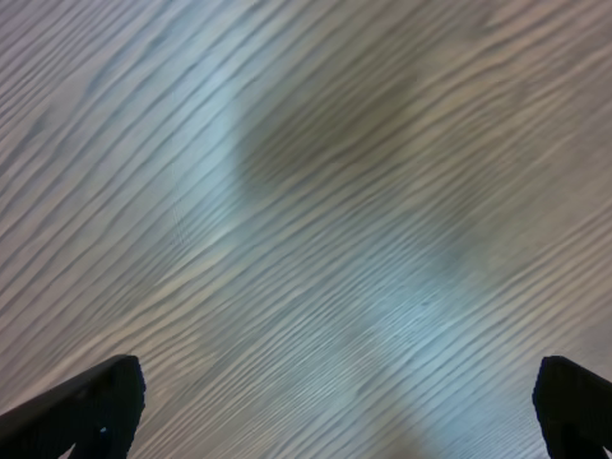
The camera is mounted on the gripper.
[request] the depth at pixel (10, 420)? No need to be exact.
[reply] 3 inches.
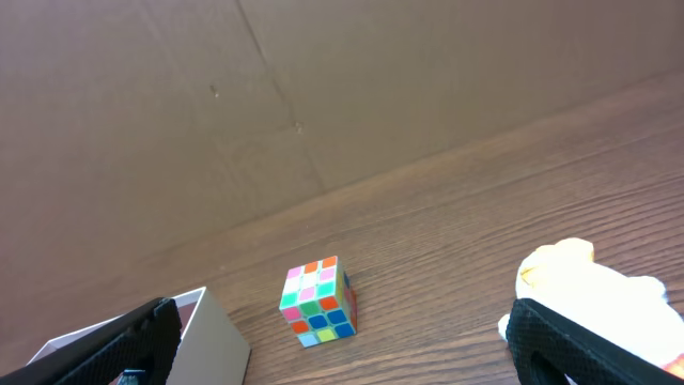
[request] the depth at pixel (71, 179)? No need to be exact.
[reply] 25 inches.
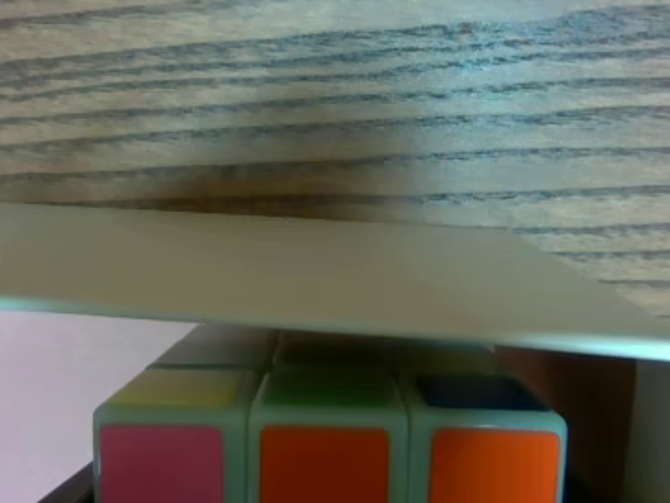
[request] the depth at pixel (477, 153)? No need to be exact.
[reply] 6 inches.
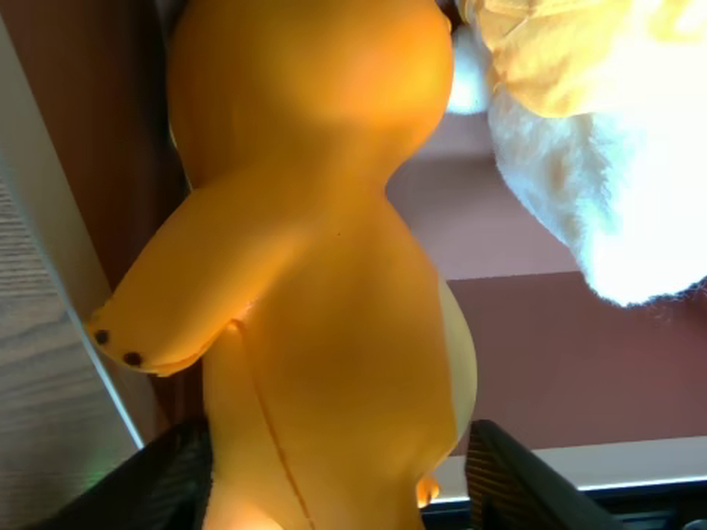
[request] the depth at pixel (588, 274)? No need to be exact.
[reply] 4 inches.
